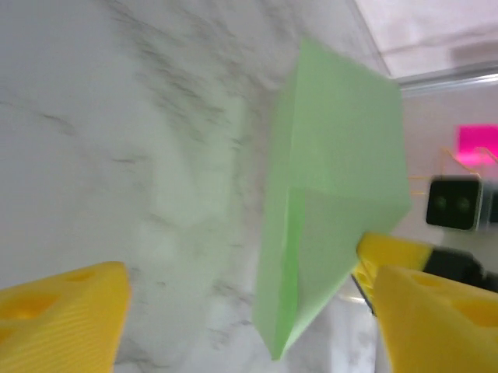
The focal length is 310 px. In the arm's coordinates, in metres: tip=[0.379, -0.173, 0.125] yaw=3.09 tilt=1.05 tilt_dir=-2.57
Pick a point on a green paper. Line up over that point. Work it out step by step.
Green paper: at (338, 182)
Spot straight below the gripper: (77, 240)
Offset right in the image ≈ 0.109 m
Offset up in the image ≈ 0.034 m
Image right, in the arm's axes = (cos(yaw), sin(yaw)) = (cos(3.09), sin(3.09)) = (-0.999, 0.052)
Image up, in the arm's axes = (-sin(yaw), cos(yaw)) = (-0.052, -0.999)
Move = offset right × image right + offset up × image up = 0.109 × (-0.999, 0.052) + 0.034 × (-0.052, -0.999) = (-0.111, -0.028) m
Target = tip + move = (0.379, -0.173) + (-0.111, -0.028) = (0.268, -0.201) m
Distance to move = √((-0.111)² + (-0.028)²) = 0.114 m
Already lined up (within 0.02 m)? 0.114 ≥ 0.02, so no
